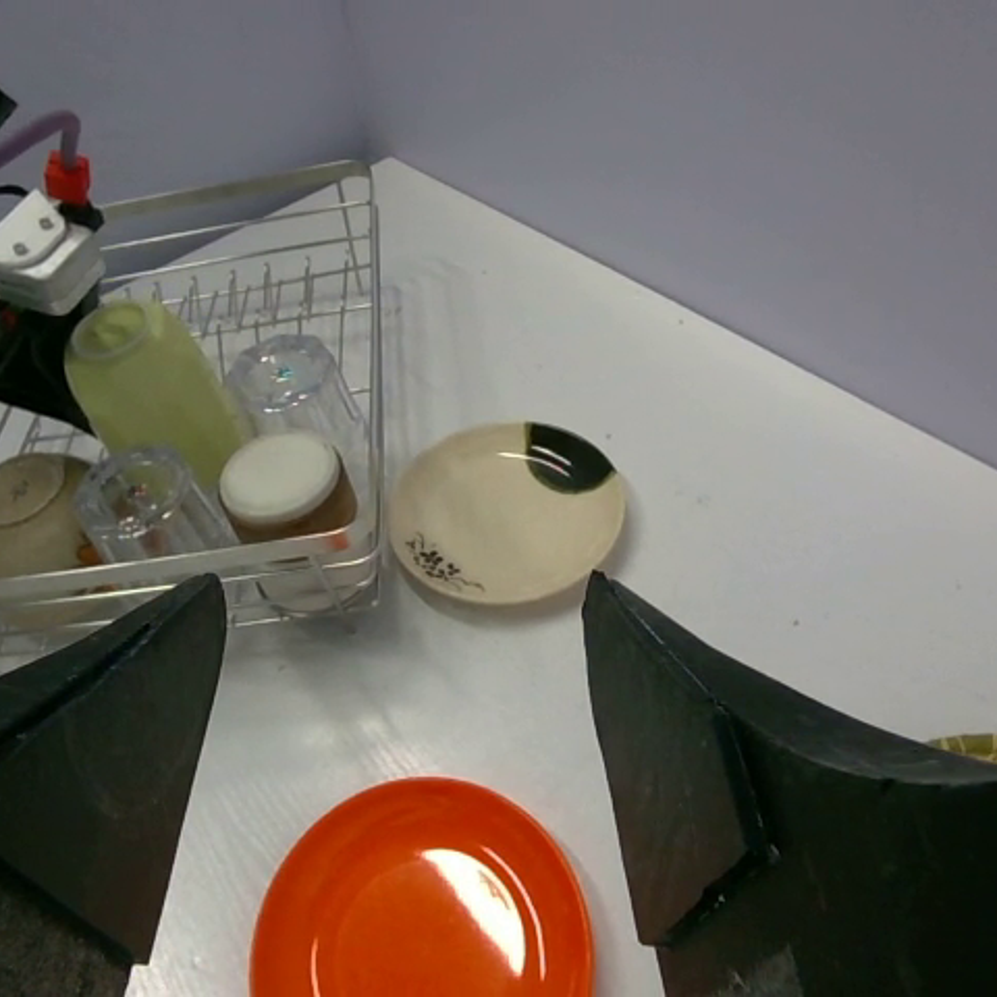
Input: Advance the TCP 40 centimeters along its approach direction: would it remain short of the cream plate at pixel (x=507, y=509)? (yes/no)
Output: No.
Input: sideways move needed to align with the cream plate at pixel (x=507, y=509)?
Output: Close to 5.4 centimeters to the right.
